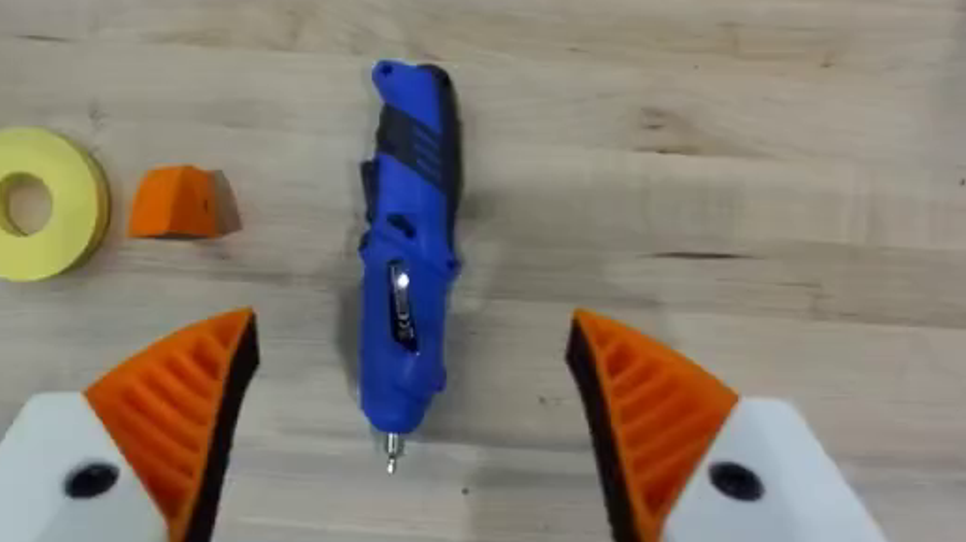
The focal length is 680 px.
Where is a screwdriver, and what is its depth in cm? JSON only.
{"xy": [410, 268], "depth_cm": 37.2}
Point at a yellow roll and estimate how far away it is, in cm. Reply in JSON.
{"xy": [27, 204], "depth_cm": 41.2}
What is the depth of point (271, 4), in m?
0.408
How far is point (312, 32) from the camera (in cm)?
40.9
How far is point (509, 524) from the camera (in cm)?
42.1
